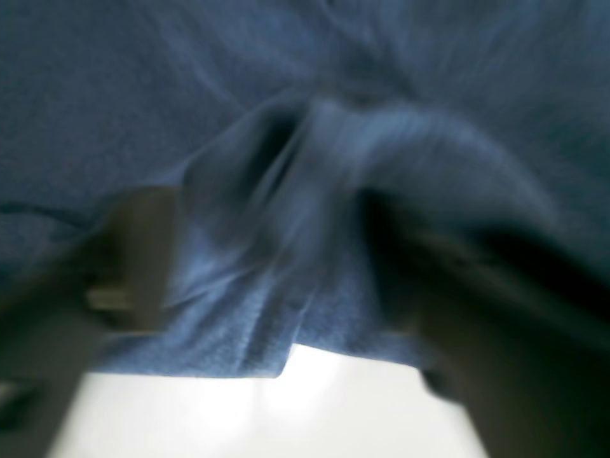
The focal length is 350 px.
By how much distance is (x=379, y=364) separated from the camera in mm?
197

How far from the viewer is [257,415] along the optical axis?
205 mm

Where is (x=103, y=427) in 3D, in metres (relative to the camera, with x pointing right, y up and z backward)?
(-0.135, -0.133, -0.219)

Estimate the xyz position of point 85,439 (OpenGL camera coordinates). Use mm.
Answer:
(-150, -144, -221)

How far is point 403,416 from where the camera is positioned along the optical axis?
0.195 m

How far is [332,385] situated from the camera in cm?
20.0

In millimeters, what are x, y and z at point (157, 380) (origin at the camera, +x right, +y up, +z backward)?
(-94, -96, -213)

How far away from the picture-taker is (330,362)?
0.200 m

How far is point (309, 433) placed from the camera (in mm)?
202

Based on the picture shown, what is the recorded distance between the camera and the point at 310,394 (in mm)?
202

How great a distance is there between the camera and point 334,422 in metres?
0.200

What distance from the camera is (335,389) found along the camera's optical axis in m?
0.200
